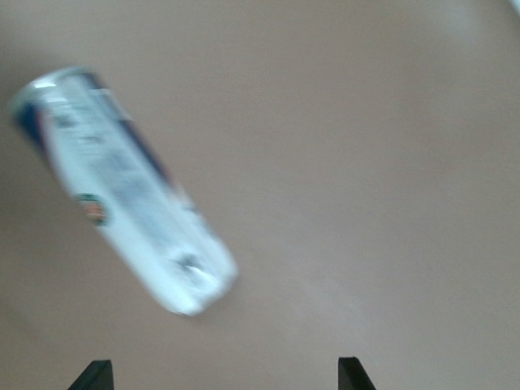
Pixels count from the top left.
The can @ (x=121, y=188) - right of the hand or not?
No

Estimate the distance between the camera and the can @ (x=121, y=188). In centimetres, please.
29.5 centimeters

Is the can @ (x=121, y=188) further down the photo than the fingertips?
No

